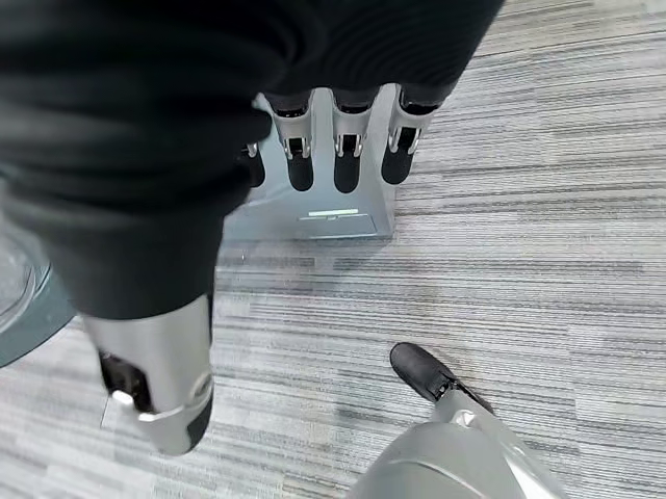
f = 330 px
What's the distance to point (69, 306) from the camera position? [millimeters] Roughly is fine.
549 mm
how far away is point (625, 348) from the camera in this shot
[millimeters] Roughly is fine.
487 mm
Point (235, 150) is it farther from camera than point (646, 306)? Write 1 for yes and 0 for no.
0
